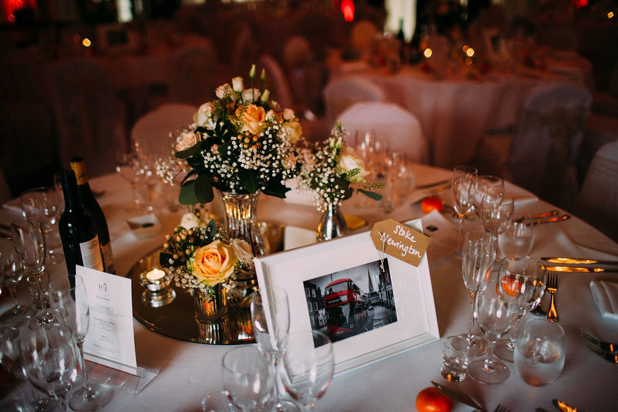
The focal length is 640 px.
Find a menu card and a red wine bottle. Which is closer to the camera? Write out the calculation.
Menu card: pixel (109, 320), depth ≈ 115.8 cm
Red wine bottle: pixel (78, 229), depth ≈ 130.3 cm
Comparison: 115.8 < 130.3
Closer to the camera: menu card
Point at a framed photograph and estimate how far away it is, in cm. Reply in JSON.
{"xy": [355, 297], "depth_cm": 115.5}
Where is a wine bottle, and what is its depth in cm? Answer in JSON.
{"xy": [94, 212], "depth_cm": 142.0}
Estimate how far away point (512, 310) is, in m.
1.13
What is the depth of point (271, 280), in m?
1.10
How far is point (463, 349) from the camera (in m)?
1.17
